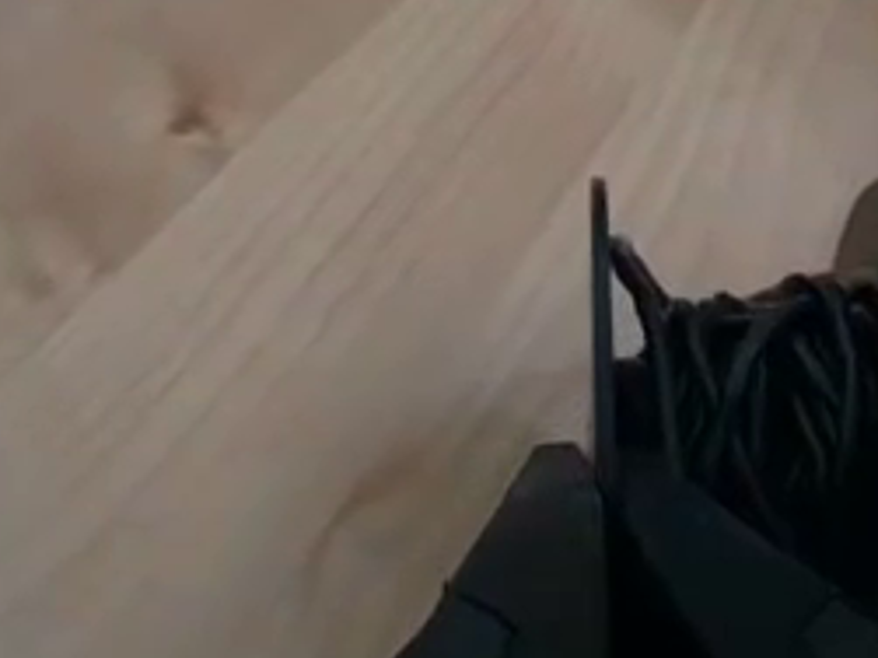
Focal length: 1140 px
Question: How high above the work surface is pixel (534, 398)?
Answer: 0.0 cm

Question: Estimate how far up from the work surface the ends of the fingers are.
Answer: 5.0 cm

